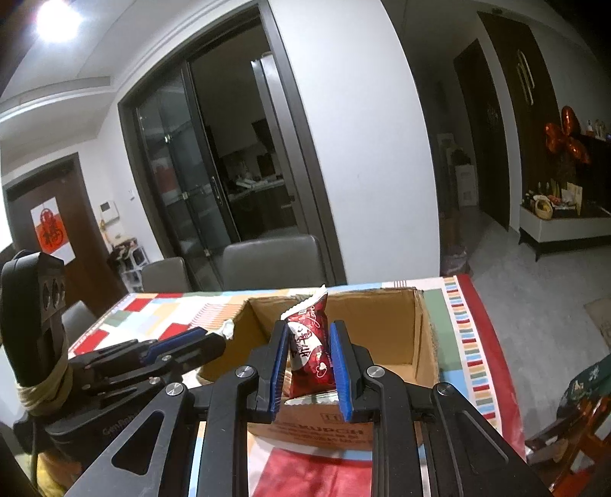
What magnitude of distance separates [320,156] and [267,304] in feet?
3.456

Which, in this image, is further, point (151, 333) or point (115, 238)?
point (115, 238)

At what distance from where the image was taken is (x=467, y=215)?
249.1 centimetres

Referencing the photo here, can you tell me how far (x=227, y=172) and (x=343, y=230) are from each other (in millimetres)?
3115

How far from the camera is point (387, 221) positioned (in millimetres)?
1244

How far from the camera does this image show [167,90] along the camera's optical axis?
3.943 ft

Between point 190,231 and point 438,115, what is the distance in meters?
3.579

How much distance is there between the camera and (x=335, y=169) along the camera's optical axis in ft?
3.860

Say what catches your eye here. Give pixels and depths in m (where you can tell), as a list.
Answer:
- dark wooden chair (573, 427)
- red snack packet (309, 346): 0.112 m

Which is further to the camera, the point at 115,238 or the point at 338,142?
the point at 115,238

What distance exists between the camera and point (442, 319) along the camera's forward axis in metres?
0.383

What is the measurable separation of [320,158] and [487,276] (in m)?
1.483

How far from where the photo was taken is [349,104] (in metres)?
0.980

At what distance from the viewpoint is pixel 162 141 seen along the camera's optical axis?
4.702 ft

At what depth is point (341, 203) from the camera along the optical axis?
1263 mm

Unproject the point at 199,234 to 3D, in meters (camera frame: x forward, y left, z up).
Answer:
(1.780, 0.905, 0.240)

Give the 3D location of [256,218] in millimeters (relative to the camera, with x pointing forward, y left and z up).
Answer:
(3646, 834, 707)

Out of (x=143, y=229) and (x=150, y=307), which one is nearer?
(x=150, y=307)
